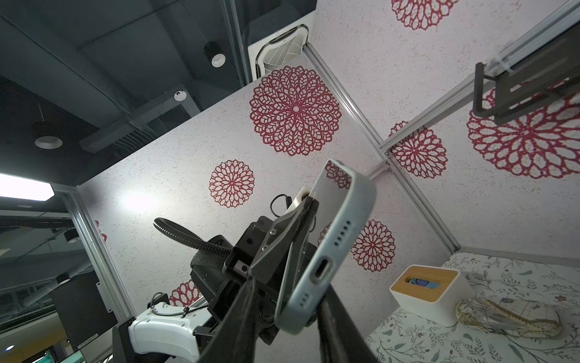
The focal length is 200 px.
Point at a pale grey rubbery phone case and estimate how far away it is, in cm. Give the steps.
Pixel: (353, 213)
Edge pixels: (290, 333), (356, 171)
Span in pixels = √((356 − 290)² + (333 − 171)²) = 175 px
Actual span ≈ 6.8 cm
Depth = focal length × actual span ÷ span in pixels = 200 × 6.8 ÷ 175 = 7.8 cm
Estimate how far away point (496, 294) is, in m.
0.474
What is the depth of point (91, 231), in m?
0.677
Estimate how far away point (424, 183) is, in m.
0.727
